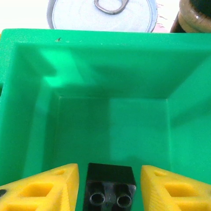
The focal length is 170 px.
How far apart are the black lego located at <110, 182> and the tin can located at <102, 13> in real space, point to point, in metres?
Around 0.107 m
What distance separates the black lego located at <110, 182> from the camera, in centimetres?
Around 7.8 cm
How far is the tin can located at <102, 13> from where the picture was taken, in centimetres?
Around 12.0 cm
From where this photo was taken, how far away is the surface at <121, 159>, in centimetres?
Around 14.3 cm
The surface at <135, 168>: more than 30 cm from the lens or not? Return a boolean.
False
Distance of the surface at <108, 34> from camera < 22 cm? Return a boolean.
True
